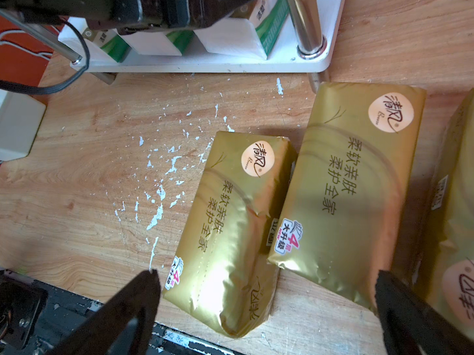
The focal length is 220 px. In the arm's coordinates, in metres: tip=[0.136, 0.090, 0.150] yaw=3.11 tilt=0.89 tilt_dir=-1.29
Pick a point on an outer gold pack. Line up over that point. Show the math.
Outer gold pack: pixel (221, 283)
Spot straight below the gripper: (305, 271)
Error right in the picture ~ -0.067 m
Error up in the picture ~ -0.009 m
Picture right, in the arm's axes = (cos(yaw), sin(yaw)) = (cos(3.11), sin(3.11)) = (-1.000, 0.032)
Picture up, in the arm's axes = (-sin(yaw), cos(yaw)) = (-0.032, -1.000)
Move = error right * picture right + error up * picture up = -0.067 * (-1.000, 0.032) + (-0.009) * (-0.032, -1.000) = (0.067, 0.007) m
New position = tip + move = (0.136, 0.090) + (0.067, 0.007) = (0.203, 0.097) m
Distance to move = sqrt(0.067**2 + 0.007**2) = 0.067 m
Lined up to begin with (within 0.02 m)? 0.067 >= 0.02, so no
